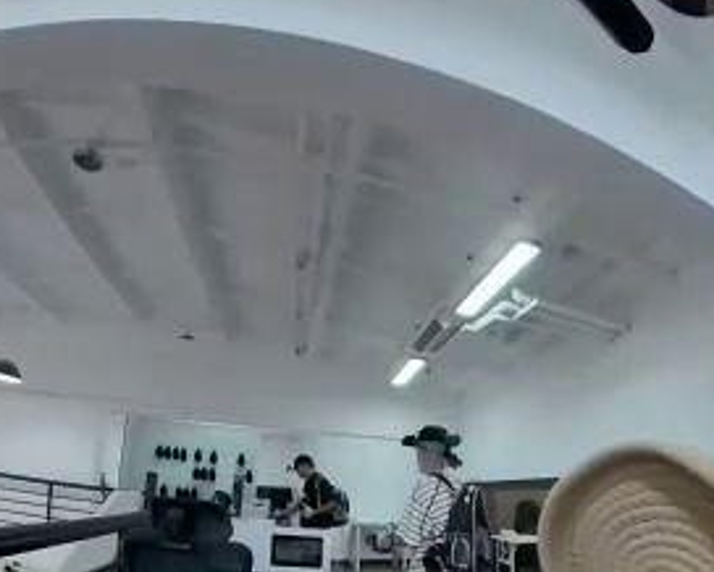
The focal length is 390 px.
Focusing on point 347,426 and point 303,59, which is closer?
point 303,59

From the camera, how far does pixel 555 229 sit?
2884mm

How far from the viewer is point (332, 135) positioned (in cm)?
268.2

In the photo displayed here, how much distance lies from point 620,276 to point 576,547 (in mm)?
3594

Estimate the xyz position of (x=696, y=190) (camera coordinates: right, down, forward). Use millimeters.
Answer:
(1045, -392, 1032)

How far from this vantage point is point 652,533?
0.130 m

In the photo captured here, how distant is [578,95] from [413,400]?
208.86 inches

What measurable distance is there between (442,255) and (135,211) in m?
3.067

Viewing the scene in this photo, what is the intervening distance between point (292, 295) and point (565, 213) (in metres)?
3.303

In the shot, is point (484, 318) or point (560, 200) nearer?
point (560, 200)

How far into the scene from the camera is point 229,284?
5.107 m

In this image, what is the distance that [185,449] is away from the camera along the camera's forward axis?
18.247ft

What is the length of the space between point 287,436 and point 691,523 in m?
5.944

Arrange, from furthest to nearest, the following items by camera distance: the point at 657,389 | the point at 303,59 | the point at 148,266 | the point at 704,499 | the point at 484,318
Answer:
the point at 148,266, the point at 484,318, the point at 657,389, the point at 303,59, the point at 704,499

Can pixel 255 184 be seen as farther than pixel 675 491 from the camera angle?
Yes

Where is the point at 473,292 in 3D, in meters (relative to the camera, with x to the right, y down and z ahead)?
(0.930, 0.027, 3.166)

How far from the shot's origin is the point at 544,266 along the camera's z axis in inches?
129.27

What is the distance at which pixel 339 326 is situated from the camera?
5.562 meters

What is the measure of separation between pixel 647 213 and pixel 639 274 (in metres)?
2.233

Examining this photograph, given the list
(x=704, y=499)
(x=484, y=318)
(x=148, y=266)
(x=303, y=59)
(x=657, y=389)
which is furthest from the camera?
(x=148, y=266)

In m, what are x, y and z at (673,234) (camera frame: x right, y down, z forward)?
(1.123, -0.267, 1.216)

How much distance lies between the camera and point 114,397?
224.13 inches

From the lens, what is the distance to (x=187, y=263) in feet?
15.927
